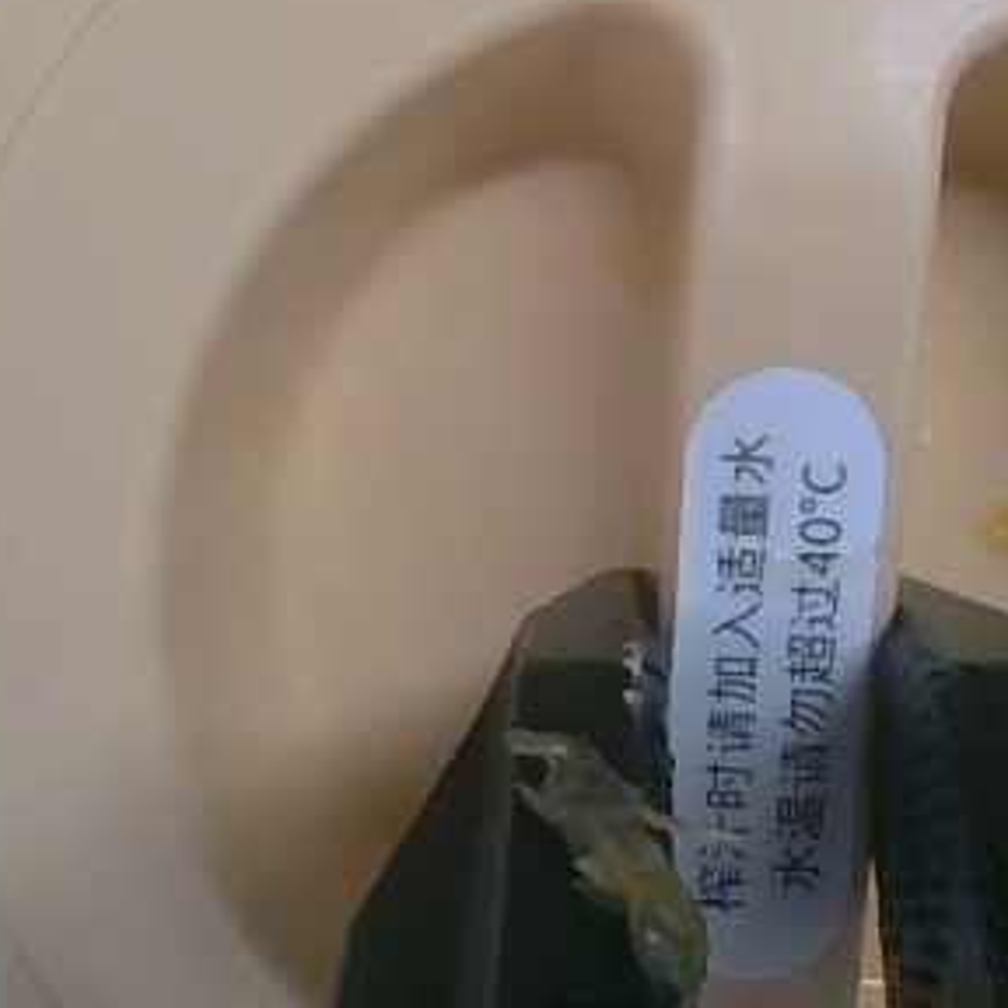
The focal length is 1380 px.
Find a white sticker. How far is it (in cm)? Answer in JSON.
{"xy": [782, 453], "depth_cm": 8.9}
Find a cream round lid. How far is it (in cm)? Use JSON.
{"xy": [547, 54], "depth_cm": 9.7}
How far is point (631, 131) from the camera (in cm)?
10.2
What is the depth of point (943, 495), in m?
0.11
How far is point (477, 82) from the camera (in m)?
0.10
